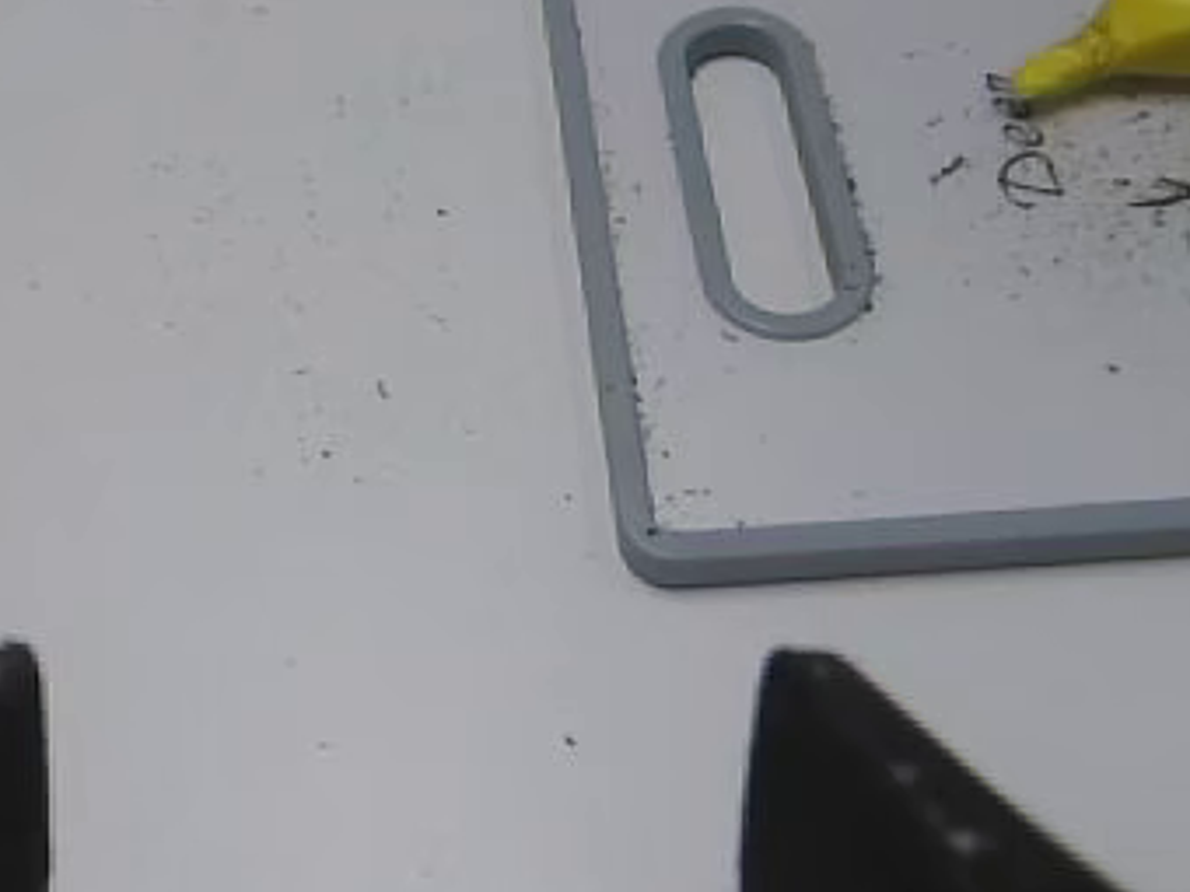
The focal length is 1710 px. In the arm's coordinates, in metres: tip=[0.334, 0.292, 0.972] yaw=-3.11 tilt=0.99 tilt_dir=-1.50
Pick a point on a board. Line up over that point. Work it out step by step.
Board: at (988, 543)
Going straight down, the gripper lands: below the image
Error right in the image ≈ 0.116 m
Error up in the image ≈ 0.132 m
Image right, in the arm's axes = (cos(yaw), sin(yaw)) = (cos(-3.11), sin(-3.11)) = (-1.000, -0.032)
Image up, in the arm's axes = (-sin(yaw), cos(yaw)) = (0.032, -1.000)
Move = error right · image right + error up · image up = 0.116 · (-1.000, -0.032) + 0.132 · (0.032, -1.000) = (-0.112, -0.136) m
Goal = tip + move = (0.334, 0.292) + (-0.112, -0.136) = (0.222, 0.156) m
Length of the move = √((-0.112)² + (-0.136)²) = 0.176 m
Lined up to begin with (within 0.02 m)? 0.176 ≥ 0.02, so no
